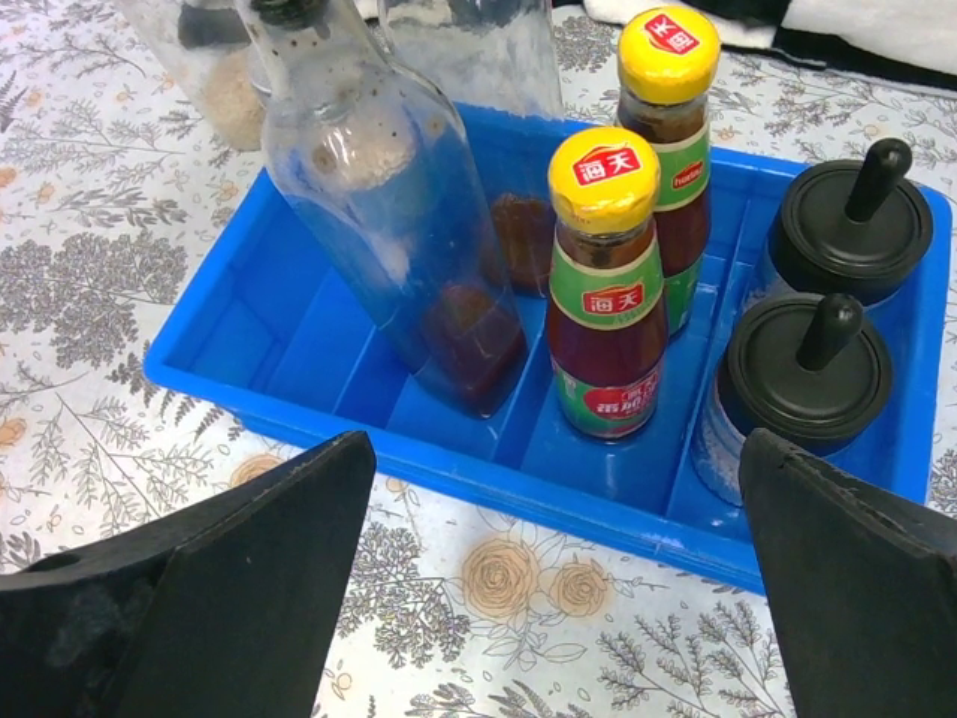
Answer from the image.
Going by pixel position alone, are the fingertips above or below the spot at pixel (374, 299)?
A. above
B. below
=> B
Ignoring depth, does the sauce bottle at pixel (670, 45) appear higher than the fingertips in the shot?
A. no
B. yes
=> B
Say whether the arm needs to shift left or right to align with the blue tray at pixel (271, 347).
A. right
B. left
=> B
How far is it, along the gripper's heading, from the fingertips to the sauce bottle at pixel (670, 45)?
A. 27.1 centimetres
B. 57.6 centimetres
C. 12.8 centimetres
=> C
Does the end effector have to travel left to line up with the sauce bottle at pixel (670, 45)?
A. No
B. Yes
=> A
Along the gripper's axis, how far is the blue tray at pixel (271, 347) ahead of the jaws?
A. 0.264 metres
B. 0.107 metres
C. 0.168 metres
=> C
